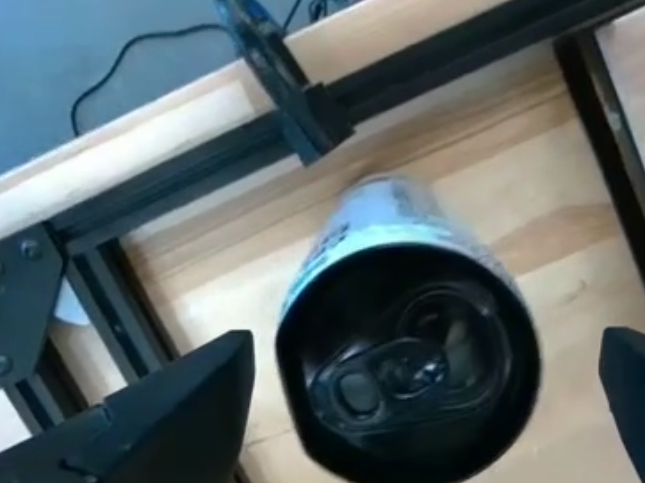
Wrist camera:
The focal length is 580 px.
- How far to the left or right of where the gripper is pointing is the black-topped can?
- Left 0.5 cm.
